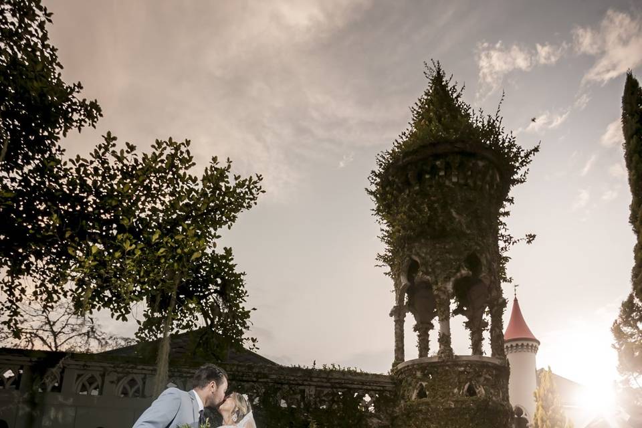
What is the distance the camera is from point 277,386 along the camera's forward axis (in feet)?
45.4

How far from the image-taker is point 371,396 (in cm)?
1493

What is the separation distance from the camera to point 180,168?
42.6ft

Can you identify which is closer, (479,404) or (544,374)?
(479,404)

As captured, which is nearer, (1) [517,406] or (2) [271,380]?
(2) [271,380]

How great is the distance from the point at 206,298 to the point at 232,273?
1024 millimetres

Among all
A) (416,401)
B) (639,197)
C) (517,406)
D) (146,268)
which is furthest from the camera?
(517,406)

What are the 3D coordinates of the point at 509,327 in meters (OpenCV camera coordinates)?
(18.00, 10.80, 49.97)

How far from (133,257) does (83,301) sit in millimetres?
1720

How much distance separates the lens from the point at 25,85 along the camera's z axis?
11625 mm

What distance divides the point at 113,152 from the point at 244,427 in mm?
9015

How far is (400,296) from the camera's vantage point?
16.7 meters

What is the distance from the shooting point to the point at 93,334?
1984cm

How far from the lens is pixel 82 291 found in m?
12.3

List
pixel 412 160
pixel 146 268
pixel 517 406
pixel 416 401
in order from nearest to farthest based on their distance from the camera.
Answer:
pixel 146 268
pixel 416 401
pixel 412 160
pixel 517 406

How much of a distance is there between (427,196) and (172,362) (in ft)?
29.3

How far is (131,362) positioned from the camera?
41.5ft

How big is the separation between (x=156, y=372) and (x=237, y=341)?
248 cm

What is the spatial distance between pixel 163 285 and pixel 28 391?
12.2ft

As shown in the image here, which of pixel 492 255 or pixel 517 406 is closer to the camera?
pixel 492 255

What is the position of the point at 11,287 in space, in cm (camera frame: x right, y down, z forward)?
(-764, 182, 1293)

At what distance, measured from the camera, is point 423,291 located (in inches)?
762

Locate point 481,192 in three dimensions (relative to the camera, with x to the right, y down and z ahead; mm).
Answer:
(5100, -692, 16703)
